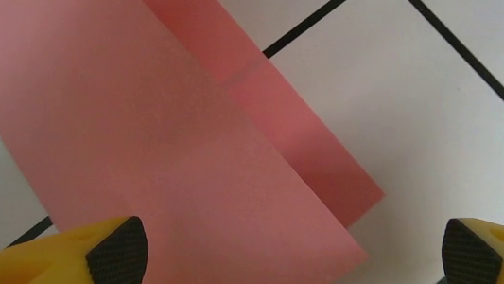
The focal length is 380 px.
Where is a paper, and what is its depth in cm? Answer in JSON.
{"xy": [112, 120], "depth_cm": 14.0}
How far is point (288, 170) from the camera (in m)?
0.129
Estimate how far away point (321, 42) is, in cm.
14.3
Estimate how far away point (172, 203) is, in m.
0.132
